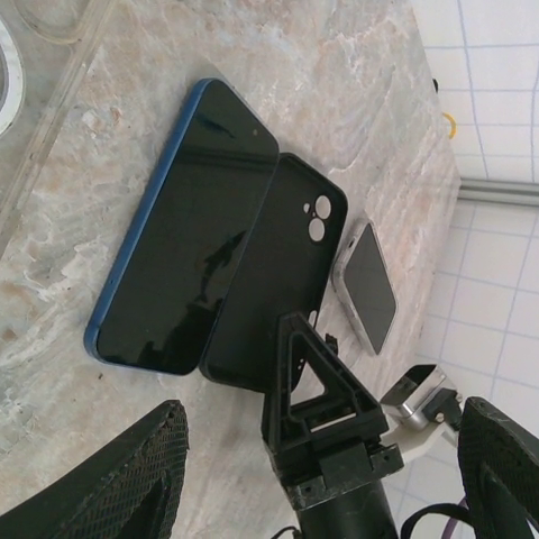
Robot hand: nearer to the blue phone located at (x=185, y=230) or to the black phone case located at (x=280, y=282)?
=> The blue phone
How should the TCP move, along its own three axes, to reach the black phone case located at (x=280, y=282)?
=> 2.8 cm to the left / 7.3 cm down / 19.5 cm forward
